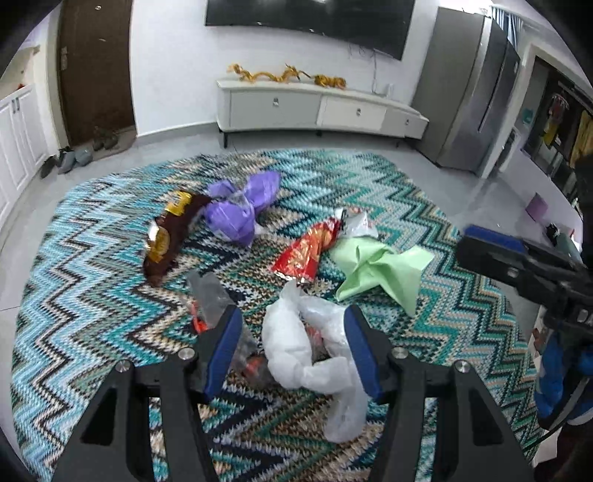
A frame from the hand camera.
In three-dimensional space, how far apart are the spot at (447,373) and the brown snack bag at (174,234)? around 20.6 cm
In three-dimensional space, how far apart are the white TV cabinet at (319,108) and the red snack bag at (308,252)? around 145.6 cm
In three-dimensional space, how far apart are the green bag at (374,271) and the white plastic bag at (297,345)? around 9.4 cm
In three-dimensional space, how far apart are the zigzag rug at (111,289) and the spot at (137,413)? around 15.0 cm
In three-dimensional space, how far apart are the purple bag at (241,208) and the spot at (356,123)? around 166.5 cm
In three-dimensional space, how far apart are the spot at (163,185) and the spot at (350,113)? around 156.1 cm
